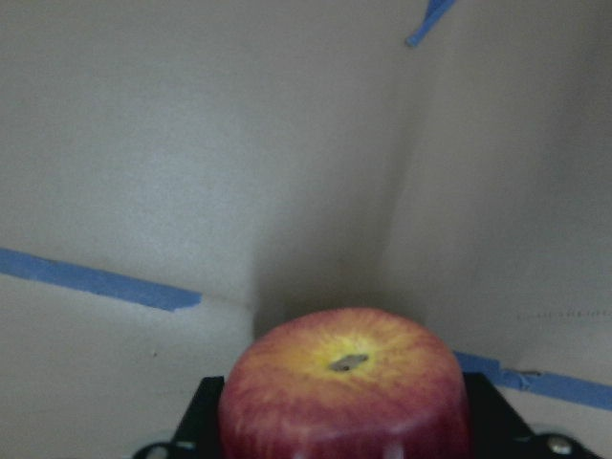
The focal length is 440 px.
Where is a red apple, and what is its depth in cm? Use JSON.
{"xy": [351, 382], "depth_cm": 11.2}
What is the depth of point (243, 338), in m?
0.163
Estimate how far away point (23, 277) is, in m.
0.163
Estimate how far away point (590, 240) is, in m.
0.144
